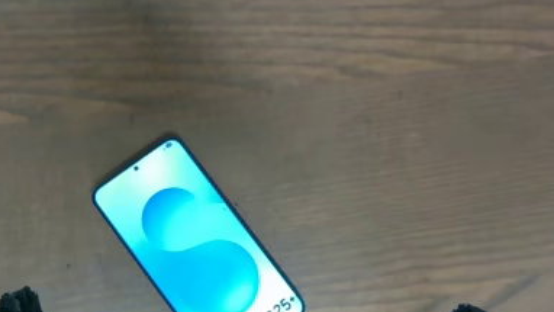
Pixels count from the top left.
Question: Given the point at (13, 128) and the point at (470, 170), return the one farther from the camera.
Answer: point at (470, 170)

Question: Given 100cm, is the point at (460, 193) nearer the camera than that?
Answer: Yes

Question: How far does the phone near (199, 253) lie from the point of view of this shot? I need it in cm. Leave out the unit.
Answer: 31.9

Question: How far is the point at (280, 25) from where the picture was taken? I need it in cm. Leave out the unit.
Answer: 38.6

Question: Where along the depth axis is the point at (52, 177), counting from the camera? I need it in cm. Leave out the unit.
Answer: 32.0

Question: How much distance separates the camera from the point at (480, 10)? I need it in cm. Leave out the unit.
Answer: 43.1

